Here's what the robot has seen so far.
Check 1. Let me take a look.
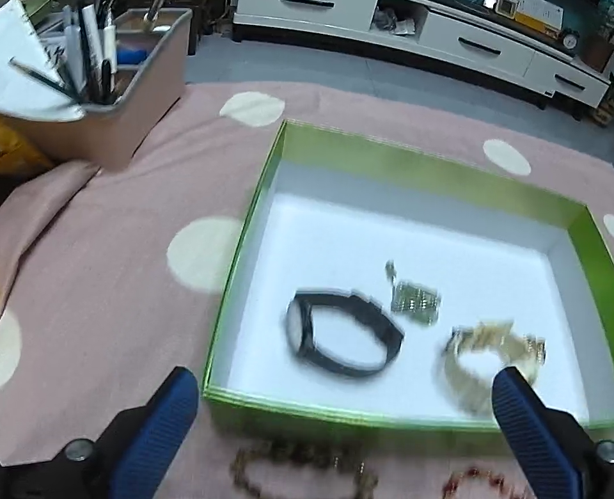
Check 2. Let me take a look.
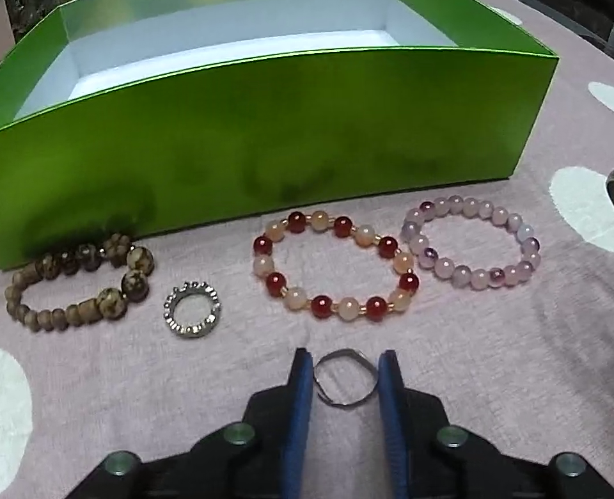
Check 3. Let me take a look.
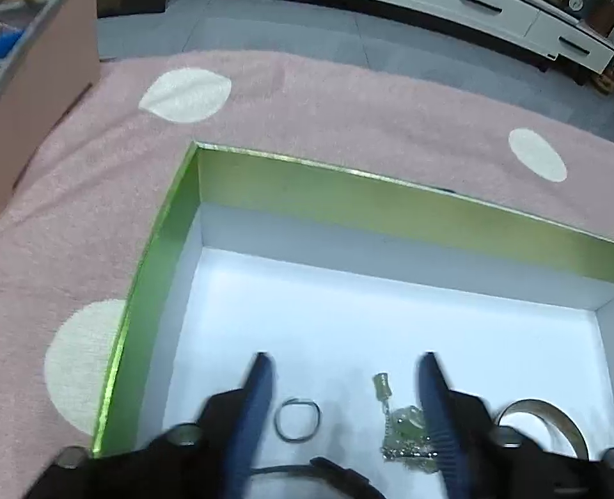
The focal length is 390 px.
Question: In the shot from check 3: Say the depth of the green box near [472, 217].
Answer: 16.5 cm

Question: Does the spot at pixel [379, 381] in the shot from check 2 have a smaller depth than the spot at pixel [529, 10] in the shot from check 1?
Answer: yes

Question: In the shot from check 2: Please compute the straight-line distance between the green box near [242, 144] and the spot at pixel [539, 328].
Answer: 13.5 cm

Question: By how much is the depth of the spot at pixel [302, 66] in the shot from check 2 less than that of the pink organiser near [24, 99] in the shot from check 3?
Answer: 6.9 cm

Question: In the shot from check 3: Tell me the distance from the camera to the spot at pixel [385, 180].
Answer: 15.4 cm

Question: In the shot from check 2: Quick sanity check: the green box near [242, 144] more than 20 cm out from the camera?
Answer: no

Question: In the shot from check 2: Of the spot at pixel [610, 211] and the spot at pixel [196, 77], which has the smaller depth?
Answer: the spot at pixel [196, 77]

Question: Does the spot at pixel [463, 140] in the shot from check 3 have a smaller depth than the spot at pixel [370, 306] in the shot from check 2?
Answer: no

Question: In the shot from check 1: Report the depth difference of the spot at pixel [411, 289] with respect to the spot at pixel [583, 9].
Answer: -124.2 cm

